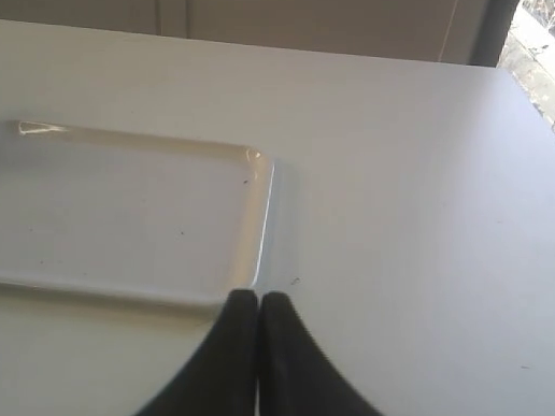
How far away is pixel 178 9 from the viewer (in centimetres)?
81.0

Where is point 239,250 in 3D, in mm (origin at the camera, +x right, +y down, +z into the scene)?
(-28, 31, 385)

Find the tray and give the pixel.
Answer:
(99, 208)

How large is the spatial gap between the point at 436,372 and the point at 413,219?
146 millimetres

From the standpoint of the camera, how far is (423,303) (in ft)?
1.178

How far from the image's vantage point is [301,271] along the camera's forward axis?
37.5 centimetres

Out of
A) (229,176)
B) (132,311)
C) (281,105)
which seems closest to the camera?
(132,311)

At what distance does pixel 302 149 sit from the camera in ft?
1.678

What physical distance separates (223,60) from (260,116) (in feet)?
0.525

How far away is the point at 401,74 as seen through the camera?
2.242 ft

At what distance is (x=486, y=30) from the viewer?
2.770 feet

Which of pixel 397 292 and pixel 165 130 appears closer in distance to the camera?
pixel 397 292

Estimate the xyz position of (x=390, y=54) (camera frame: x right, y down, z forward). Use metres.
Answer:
(0.183, -0.249, 0.856)

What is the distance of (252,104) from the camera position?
58.3cm

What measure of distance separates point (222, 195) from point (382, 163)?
0.527 feet

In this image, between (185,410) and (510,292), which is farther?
(510,292)

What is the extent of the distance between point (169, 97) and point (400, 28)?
1.413ft

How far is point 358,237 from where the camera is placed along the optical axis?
0.411 meters
